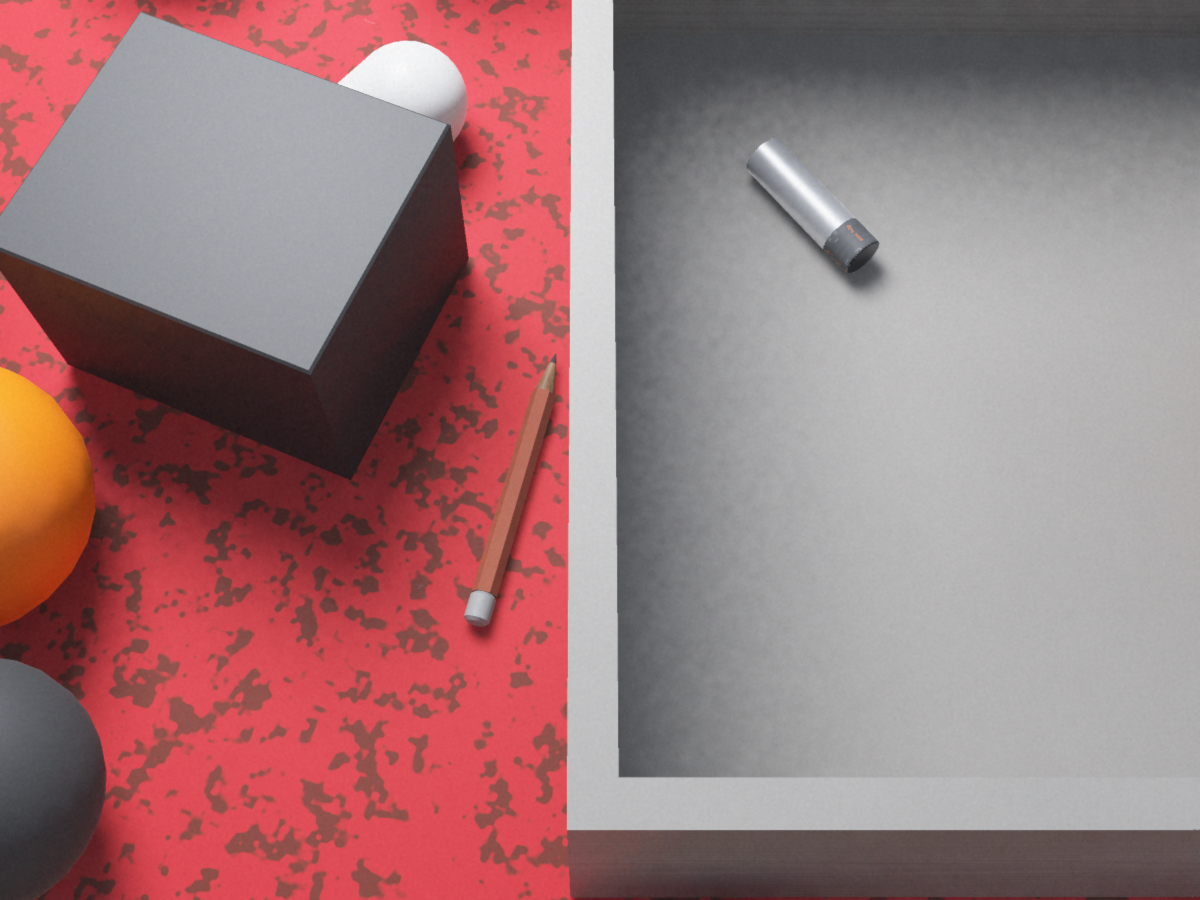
lens-to-battery at (812, 205) distance - 46.5 cm.
the pencil at (512, 500) depth from viewpoint - 43.4 cm.
depth to the box at (240, 241) - 39.0 cm.
3D dist the surface at (608, 726) to the battery at (812, 205) - 22.7 cm.
nearer of the surface at (608, 726) and the surface at (146, 846) - The surface at (608, 726).
camera-to-surface at (820, 771) distance - 40.7 cm.
the surface at (265, 136) depth - 40.3 cm.
the surface at (81, 884) distance from lens - 39.6 cm.
